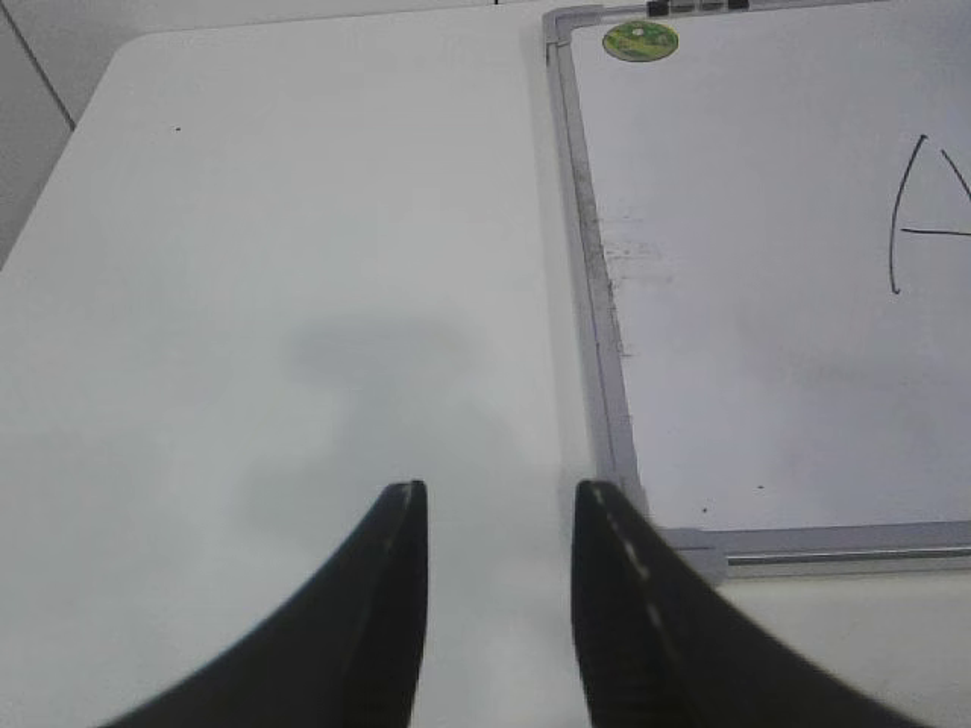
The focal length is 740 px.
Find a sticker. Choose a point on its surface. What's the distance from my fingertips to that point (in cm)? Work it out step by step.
Where the fingertips would meet: at (502, 560), depth ≈ 12.0 cm
Sticker: at (639, 41), depth ≈ 55.8 cm
Forward = object depth - fingertip depth = 55.8 - 12.0 = 43.8 cm
Right of the fingertips ≈ 11.2 cm
Down from the fingertips ≈ -25.7 cm
Straight-line distance = √(forward² + right² + down²) = √(43.8² + 11.2² + (-25.7)²) = 52.0 cm
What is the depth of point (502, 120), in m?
0.53
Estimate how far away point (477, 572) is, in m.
0.32
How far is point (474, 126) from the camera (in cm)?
53.0
